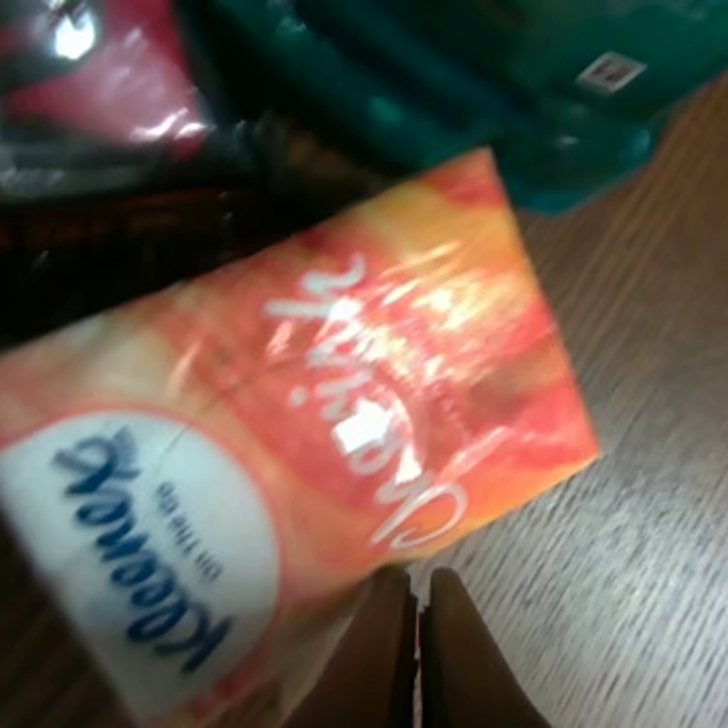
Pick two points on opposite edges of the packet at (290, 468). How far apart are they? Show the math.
Real size ≈ 4.6 cm
Endpoints: (209, 274), (347, 602)
Size in pixels = √((347 - 209)² + (602 - 274)²) = 356 px
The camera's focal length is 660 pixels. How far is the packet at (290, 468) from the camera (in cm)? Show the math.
Distance from the camera = focal length × real size / size in pixels = 660 × 4.6 / 356 = 8.5 cm
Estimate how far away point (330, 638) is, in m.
0.088
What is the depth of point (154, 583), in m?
0.080
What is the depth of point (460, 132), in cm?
10.5
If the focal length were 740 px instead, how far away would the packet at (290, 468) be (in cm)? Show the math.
Distance from the camera = focal length × real size / size in pixels = 740 × 4.6 / 356 = 9.6 cm
